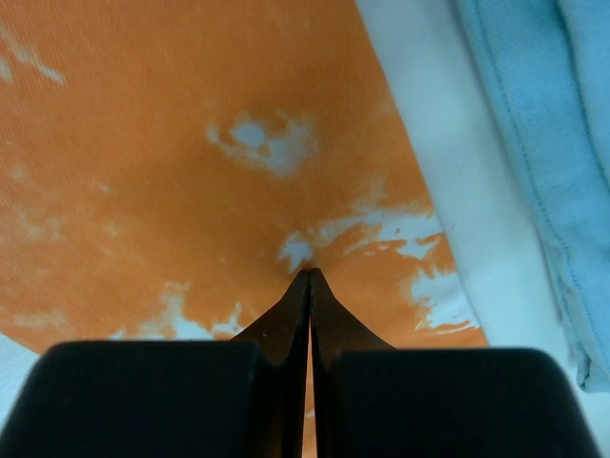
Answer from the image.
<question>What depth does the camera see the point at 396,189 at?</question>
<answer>5.5 in.</answer>
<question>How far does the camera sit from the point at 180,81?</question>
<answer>4.0 in.</answer>
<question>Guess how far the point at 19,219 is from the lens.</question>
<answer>4.3 in.</answer>
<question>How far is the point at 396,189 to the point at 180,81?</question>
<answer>3.2 in.</answer>
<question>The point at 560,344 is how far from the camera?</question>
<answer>9.2 in.</answer>
